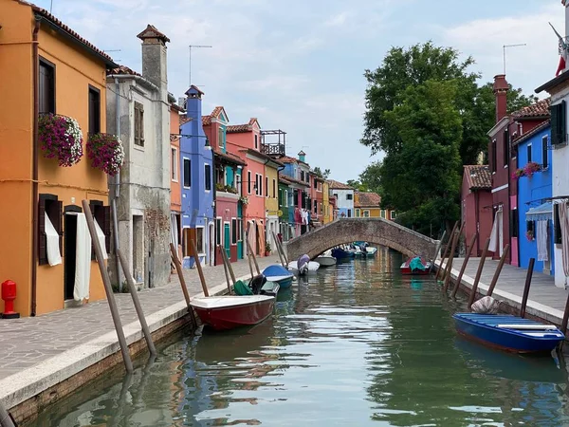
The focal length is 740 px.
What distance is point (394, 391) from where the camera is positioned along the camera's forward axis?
1011 cm

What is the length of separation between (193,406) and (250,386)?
1.38 meters

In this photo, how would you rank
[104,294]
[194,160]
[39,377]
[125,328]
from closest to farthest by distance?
[39,377] < [125,328] < [104,294] < [194,160]

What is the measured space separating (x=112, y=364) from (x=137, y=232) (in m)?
9.76

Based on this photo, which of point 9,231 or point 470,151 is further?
point 470,151

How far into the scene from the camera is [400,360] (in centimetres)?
1258

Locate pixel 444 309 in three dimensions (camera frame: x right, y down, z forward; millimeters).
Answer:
(4387, 2643, 20359)

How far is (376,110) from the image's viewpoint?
48.0 meters

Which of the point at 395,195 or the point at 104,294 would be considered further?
the point at 395,195

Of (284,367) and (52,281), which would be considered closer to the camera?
(284,367)

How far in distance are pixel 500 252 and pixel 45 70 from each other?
23.7 m

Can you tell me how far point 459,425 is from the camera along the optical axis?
27.3 ft

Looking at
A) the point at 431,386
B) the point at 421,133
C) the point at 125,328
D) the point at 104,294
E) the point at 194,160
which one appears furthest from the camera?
the point at 421,133

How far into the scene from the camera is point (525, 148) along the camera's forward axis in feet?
86.9

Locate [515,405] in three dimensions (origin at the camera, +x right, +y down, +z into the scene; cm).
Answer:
(292, 243, 937)

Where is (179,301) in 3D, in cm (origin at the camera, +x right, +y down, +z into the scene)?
(-244, 204, 1728)

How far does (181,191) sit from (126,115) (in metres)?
11.2

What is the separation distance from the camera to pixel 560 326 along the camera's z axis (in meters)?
12.7

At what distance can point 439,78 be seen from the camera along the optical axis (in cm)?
4625

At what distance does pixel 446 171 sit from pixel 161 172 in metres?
24.1

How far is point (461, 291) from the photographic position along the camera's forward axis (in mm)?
24234

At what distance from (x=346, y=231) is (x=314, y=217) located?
27.5m

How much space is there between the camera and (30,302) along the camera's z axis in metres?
13.5
